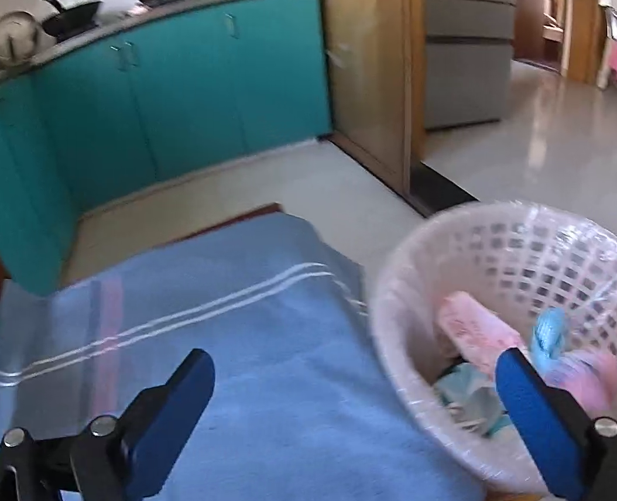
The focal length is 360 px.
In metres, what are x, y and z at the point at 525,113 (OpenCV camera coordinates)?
(1.407, -0.920, 1.931)

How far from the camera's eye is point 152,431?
0.07 metres

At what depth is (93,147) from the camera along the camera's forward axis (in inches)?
51.38

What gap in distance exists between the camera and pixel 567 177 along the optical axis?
1.29 metres

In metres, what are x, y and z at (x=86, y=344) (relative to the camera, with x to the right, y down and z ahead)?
(-0.231, 0.094, 0.309)

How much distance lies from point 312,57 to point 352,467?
1601mm

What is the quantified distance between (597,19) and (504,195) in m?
3.41

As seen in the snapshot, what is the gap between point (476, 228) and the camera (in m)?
0.31

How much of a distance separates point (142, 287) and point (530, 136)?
2019 mm

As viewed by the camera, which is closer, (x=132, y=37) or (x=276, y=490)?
(x=276, y=490)

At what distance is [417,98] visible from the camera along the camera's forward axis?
3.632ft

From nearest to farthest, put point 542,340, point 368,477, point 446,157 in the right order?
point 368,477, point 542,340, point 446,157

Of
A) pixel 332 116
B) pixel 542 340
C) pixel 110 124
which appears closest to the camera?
pixel 542 340

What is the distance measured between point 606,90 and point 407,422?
4483 mm

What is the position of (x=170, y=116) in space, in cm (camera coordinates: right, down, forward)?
(-60.1, -56.2, 137.8)

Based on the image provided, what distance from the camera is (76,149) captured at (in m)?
1.27

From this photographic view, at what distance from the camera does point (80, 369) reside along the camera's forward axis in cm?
28.6

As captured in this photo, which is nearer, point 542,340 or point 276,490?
point 276,490

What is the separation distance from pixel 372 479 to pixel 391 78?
1154mm

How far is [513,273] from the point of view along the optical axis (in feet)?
1.11

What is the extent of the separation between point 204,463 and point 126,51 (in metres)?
1.49

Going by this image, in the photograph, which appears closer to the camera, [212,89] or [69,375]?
[69,375]

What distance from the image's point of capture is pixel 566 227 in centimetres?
29.0
